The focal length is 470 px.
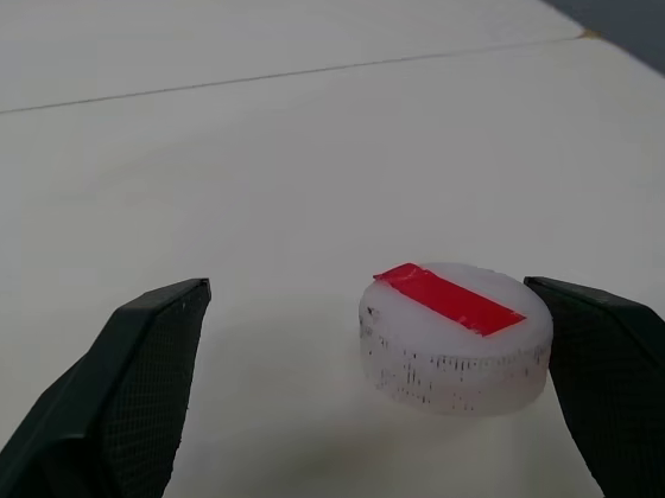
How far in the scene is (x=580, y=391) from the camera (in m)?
0.082

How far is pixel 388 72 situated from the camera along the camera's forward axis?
25.4 cm

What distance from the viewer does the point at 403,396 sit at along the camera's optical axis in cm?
8.2

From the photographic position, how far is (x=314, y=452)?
99 mm

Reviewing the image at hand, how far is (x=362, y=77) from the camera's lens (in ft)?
0.816

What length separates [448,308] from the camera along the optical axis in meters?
0.087

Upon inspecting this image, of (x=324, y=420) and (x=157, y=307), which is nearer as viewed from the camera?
(x=157, y=307)

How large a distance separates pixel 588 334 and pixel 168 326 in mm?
71

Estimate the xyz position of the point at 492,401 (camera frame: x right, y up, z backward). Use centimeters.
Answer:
(2.7, -2.6, -8.0)

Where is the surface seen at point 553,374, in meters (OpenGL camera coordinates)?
(0.043, -0.024, -0.091)

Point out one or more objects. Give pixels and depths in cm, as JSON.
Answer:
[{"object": "red strip", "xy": [454, 298], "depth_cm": 8.9}]

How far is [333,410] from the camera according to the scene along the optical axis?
0.344ft

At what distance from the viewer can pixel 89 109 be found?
8.66 inches

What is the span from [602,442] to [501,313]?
25 mm

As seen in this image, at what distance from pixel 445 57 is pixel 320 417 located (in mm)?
232
